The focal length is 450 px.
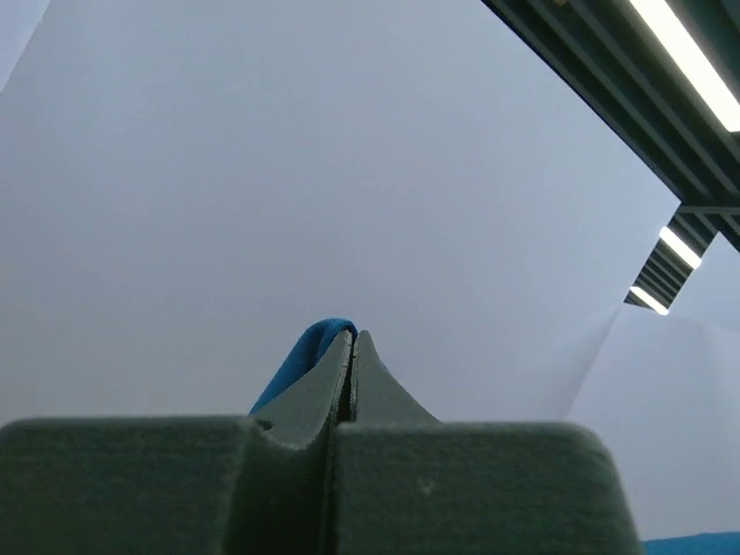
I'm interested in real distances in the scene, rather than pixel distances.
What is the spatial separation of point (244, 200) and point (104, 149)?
200 millimetres

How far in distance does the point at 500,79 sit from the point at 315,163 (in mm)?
365

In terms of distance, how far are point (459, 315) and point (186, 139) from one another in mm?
558

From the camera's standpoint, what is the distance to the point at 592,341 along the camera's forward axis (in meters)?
1.02

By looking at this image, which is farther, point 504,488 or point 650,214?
point 650,214

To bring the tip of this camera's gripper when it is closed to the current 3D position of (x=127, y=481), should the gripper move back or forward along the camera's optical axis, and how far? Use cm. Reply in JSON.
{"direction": "back", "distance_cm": 11.8}

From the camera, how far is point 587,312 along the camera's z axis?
39.18 inches

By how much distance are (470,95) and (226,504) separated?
2.746 feet

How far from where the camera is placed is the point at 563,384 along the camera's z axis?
3.346 ft

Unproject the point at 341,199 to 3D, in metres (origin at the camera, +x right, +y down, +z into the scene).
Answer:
(-0.051, -0.136, 0.738)

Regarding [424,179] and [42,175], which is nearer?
[42,175]

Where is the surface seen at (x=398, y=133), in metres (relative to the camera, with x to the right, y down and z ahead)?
(0.042, -0.247, 0.748)

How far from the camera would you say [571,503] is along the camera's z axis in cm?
3.0

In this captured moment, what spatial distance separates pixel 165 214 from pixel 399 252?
378mm

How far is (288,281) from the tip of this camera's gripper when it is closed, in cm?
61.3

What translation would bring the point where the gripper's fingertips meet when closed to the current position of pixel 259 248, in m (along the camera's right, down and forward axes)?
(-0.174, -0.074, 0.571)

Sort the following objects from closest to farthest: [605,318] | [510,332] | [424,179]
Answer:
[424,179] < [510,332] < [605,318]

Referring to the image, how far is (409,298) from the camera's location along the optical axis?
0.82 metres

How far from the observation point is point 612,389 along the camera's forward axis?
0.96 metres

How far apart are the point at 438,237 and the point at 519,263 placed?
19.6 centimetres

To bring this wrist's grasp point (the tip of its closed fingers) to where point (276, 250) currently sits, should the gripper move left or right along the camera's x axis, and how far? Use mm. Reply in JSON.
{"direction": "left", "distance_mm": 148}

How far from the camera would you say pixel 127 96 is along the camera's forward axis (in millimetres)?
623

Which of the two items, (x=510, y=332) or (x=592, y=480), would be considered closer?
(x=592, y=480)

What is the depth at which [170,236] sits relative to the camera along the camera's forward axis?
678 millimetres

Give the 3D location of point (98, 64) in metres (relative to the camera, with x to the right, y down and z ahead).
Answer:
(-0.372, -0.297, 0.607)

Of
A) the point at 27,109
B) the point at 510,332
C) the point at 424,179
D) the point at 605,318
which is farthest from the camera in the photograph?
the point at 605,318

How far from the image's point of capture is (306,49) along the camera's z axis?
673 millimetres
